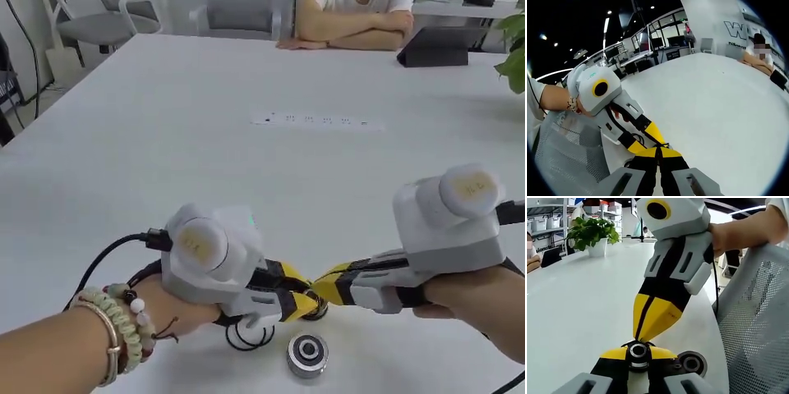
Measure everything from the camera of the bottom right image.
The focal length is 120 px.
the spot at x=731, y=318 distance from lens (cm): 19
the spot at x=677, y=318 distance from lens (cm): 11
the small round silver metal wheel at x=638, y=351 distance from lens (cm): 13
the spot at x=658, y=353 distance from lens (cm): 10
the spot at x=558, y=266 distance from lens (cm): 50
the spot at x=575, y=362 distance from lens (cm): 10
